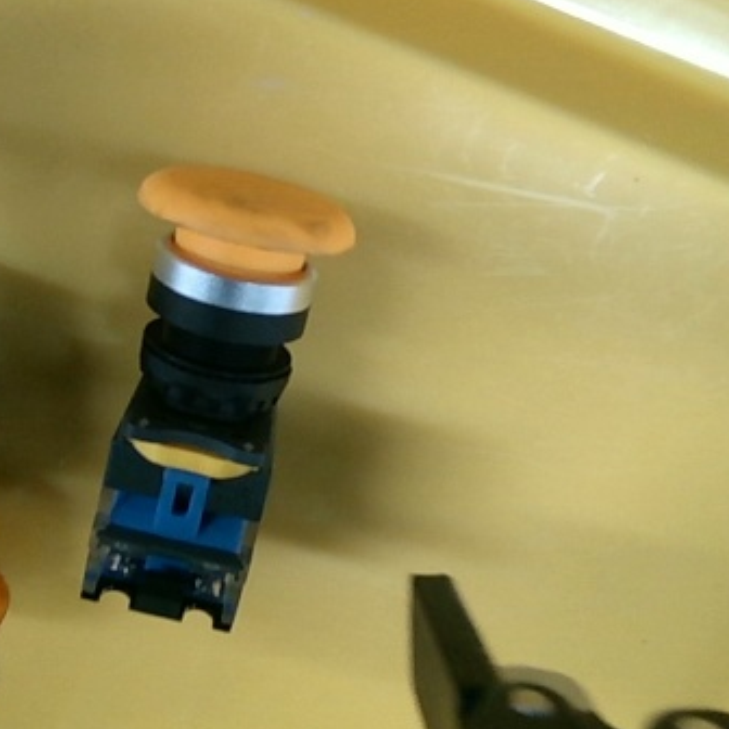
what is distance of the yellow tray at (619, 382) to the camera
Use centimetres. A rough figure will do. 17cm
Is the yellow tray further left than the gripper is? no
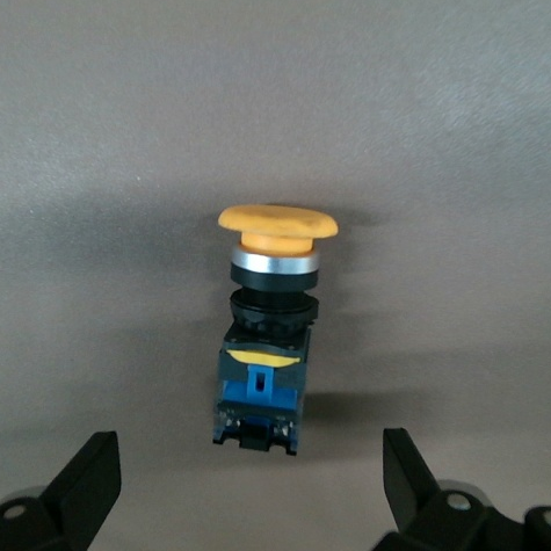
what is distance of the yellow button at (276, 231) to the camera
Use centimetres. A rough figure will do. 13cm
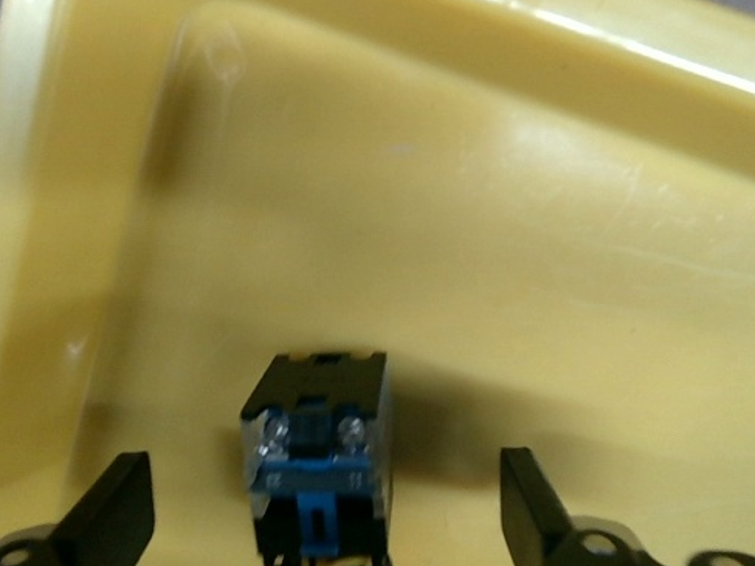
what is distance of the yellow tray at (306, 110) to the camera
Use centimetres. A rough figure will do. 14cm
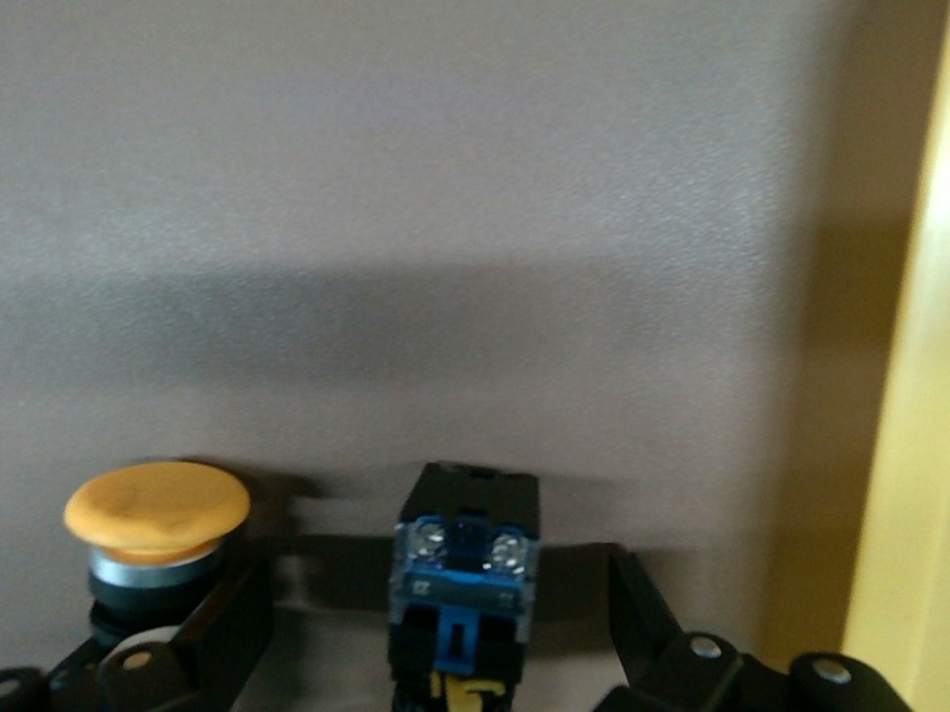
what is distance of the yellow button to the camera
Use centimetres. A rough figure will do. 13cm
